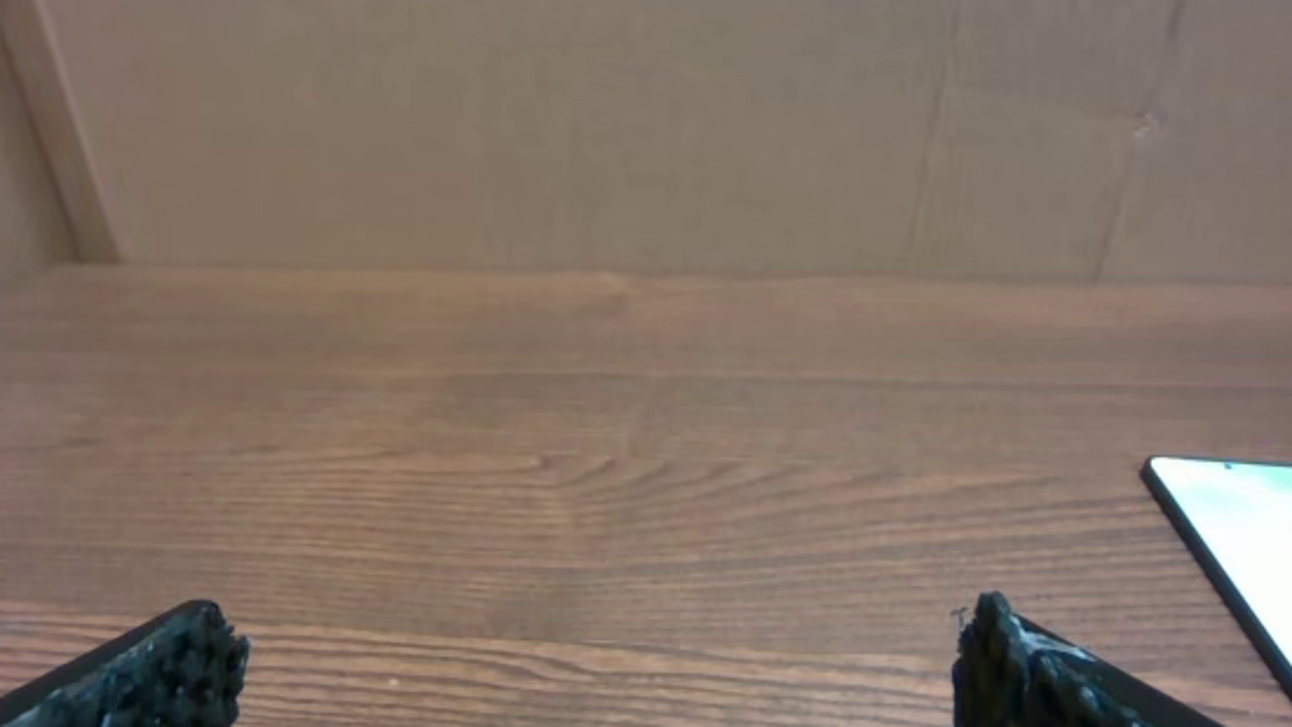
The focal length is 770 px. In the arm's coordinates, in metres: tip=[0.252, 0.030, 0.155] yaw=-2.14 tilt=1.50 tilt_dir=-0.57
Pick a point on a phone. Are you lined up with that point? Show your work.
Phone: at (1258, 514)
Spot straight below the gripper: below the image
Offset right in the image ~ 0.294 m
Offset up in the image ~ 0.200 m
Image right, in the arm's axes = (cos(yaw), sin(yaw)) = (cos(-2.14), sin(-2.14)) = (-0.539, -0.842)
Image up, in the arm's axes = (-sin(yaw), cos(yaw)) = (0.842, -0.539)
Move = offset right * image right + offset up * image up = 0.294 * (-0.539, -0.842) + 0.200 * (0.842, -0.539) = (0.010, -0.355) m
Goal = tip + move = (0.252, 0.030) + (0.010, -0.355) = (0.262, -0.325) m
Length of the move = sqrt(0.010**2 + (-0.355)**2) = 0.355 m
Lined up (within 0.02 m)? 0.355 >= 0.02, so no
